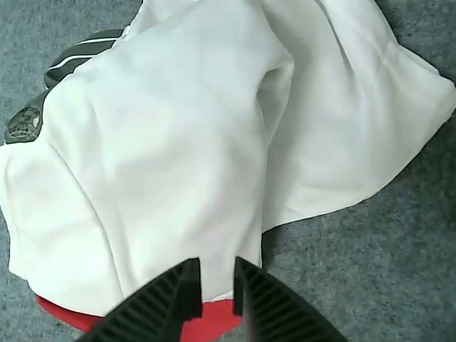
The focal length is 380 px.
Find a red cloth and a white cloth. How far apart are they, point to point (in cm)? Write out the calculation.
Red cloth: pixel (200, 330), depth ≈ 28.6 cm
White cloth: pixel (234, 118), depth ≈ 19.5 cm
Gap in the image plane ≈ 14.0 cm
Depth gap = 28.6 − 19.5 = 9.1 cm
Total distance = √(gap in the image plane² + depth gap²) = √(14.0² + 9.1²) = 16.7 cm
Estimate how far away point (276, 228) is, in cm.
27.8
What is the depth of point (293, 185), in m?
0.266
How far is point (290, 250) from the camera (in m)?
0.273
